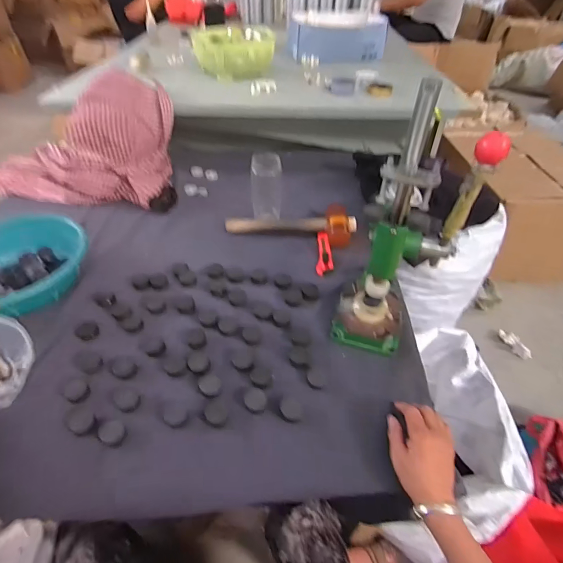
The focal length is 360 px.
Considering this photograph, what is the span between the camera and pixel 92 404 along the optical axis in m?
0.53

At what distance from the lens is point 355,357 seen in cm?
60.3

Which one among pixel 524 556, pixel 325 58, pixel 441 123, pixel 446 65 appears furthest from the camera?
pixel 446 65

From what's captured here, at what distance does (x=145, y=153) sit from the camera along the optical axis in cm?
95.2

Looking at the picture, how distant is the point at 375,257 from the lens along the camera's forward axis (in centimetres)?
55.8

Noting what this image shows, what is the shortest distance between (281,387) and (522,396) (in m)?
1.02

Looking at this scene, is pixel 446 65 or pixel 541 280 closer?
pixel 541 280

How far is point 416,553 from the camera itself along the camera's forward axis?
76.5 centimetres

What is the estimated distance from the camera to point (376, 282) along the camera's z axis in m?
0.60

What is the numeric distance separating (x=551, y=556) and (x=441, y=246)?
0.60m

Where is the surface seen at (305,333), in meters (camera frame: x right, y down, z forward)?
(0.042, 0.092, 0.634)

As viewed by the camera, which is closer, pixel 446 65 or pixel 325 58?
pixel 325 58

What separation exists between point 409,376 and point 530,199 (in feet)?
3.78

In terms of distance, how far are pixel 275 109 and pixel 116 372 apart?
823 millimetres

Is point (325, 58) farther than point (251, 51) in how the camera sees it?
Yes

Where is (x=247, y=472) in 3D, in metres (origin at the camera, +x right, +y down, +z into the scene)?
(-0.051, 0.289, 0.543)

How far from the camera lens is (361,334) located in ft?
2.03

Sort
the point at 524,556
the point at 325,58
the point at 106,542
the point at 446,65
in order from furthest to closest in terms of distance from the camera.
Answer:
the point at 446,65, the point at 325,58, the point at 524,556, the point at 106,542

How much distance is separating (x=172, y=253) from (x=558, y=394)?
1.21 m

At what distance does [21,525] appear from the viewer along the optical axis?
1.502 ft

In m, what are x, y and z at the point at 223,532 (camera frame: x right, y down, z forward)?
(-0.121, 0.526, 0.754)

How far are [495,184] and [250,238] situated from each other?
51.96 inches

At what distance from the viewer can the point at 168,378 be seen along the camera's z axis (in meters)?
0.56
